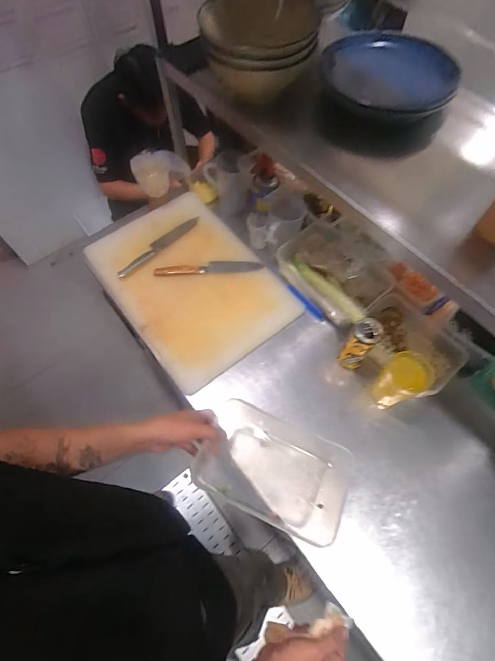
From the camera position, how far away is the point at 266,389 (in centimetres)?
80.2

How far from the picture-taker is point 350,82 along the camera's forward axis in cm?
65.5

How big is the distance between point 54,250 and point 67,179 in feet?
1.488

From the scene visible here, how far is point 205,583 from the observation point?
602 mm

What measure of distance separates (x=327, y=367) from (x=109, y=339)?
1.282 metres

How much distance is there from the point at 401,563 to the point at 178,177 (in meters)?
1.044

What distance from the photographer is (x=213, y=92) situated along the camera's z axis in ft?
2.345

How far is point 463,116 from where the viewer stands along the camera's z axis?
0.665 m

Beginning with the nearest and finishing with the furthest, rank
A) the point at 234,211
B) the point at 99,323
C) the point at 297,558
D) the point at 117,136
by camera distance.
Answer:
1. the point at 234,211
2. the point at 297,558
3. the point at 117,136
4. the point at 99,323

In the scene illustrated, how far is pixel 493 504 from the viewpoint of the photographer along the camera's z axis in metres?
0.709

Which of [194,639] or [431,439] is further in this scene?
[431,439]

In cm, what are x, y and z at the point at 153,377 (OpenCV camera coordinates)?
(-46.8, 23.1, 176.6)

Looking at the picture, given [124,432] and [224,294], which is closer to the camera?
[124,432]

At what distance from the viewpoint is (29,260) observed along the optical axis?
2055 mm

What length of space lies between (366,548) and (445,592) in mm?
143

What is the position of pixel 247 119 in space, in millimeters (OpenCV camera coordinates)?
(0, -412, 697)

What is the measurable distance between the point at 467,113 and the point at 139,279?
0.776m

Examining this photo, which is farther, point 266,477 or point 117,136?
point 117,136

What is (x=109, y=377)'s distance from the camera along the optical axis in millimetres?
1724

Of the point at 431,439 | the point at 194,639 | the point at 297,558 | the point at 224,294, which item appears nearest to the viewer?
the point at 194,639

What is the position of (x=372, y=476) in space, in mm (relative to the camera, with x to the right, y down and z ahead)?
(247, 287, 704)

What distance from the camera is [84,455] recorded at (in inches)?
21.15

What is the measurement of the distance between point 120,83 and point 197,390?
3.789 feet
